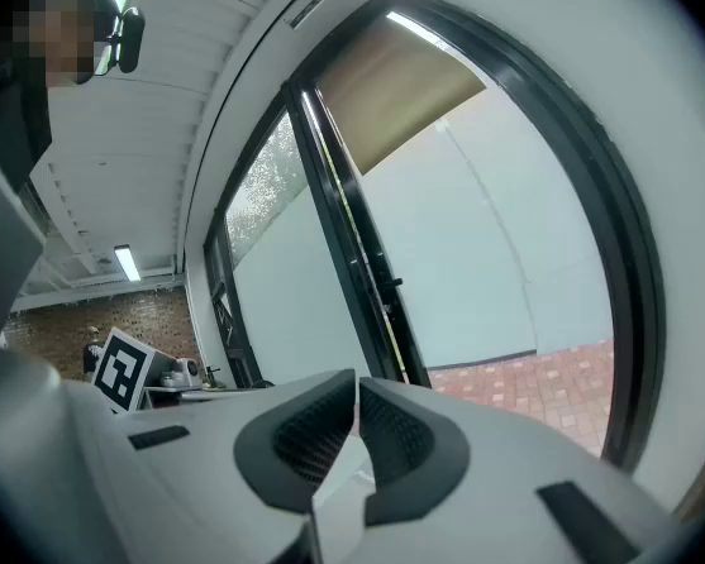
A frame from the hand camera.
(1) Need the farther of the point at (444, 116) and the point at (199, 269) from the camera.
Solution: the point at (199, 269)
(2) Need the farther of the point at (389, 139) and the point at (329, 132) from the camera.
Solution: the point at (329, 132)
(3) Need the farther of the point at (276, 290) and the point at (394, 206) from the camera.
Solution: the point at (276, 290)
